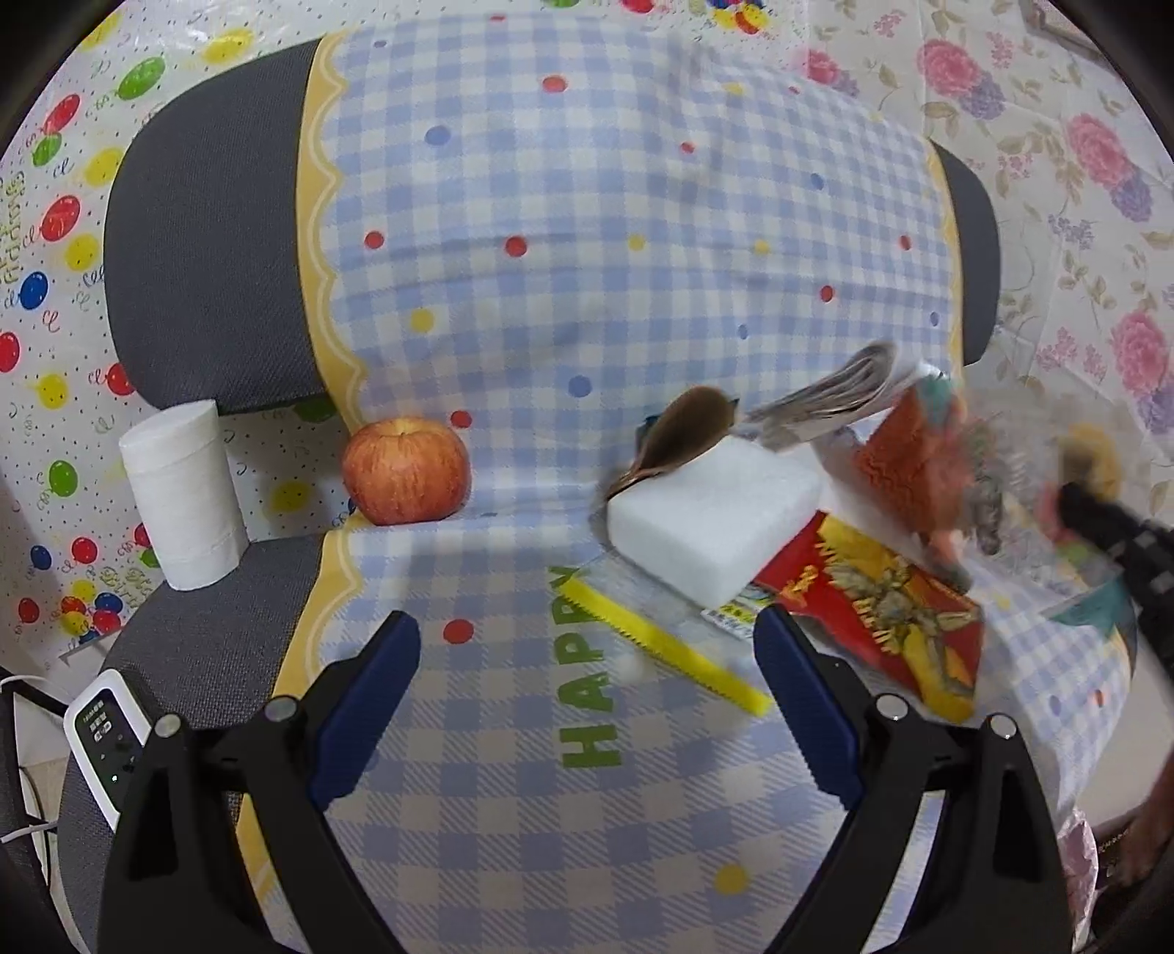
The brown curled scrap at [690, 434]: how wide? 2.4 cm.
What's the distance between the yellow serrated strip at [661, 639] and the brown curled scrap at [690, 434]? 9.1 cm.
Which one is less deep in the scene, the red snack wrapper at [881, 610] or the blue checked cloth at [558, 294]? The red snack wrapper.
Depth check: which is nearer the camera, the red apple at [406, 470] or the white foam block at [712, 514]? The white foam block.
